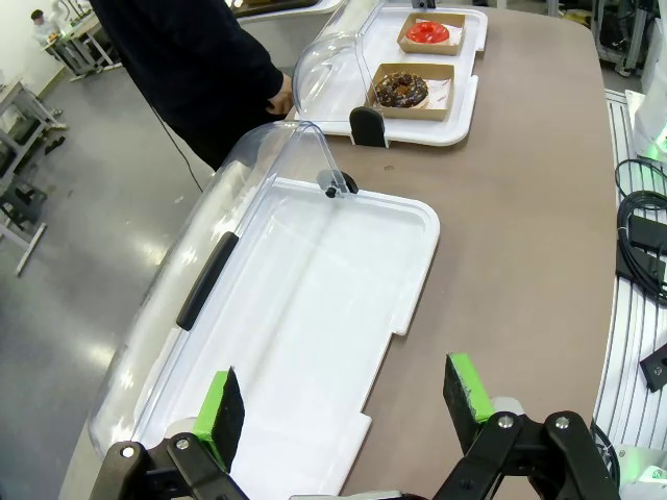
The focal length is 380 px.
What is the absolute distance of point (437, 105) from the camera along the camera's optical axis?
23.23 inches

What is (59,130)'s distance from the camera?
3325mm

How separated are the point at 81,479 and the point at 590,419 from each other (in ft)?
6.905

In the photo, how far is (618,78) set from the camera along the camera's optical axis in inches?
61.44

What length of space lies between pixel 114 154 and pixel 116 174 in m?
0.289

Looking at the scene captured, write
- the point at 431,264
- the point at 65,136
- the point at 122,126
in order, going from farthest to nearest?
the point at 65,136 > the point at 122,126 > the point at 431,264

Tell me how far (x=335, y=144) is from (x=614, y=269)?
1.555 ft

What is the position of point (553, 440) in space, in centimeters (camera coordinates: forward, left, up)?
(8.0, -5.9, -5.0)

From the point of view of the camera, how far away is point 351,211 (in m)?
0.527

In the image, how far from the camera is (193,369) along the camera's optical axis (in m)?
0.488

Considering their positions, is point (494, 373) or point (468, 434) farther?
point (494, 373)

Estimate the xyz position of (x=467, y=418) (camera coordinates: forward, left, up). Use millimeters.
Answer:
(105, -42, -51)

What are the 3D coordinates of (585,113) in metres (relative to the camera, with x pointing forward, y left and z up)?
(0.521, -0.440, 0.247)

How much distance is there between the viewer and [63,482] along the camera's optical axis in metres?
1.383

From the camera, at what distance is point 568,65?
0.583 meters

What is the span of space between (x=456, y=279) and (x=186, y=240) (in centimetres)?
32.1

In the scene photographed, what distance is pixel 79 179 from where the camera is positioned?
8.543 feet

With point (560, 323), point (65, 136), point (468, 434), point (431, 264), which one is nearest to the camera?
point (468, 434)

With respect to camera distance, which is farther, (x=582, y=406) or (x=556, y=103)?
(x=556, y=103)

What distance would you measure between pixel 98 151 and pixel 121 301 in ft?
5.438

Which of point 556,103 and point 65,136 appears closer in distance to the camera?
point 556,103

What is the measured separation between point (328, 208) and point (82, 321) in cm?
203.0

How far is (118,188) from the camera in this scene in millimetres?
2351
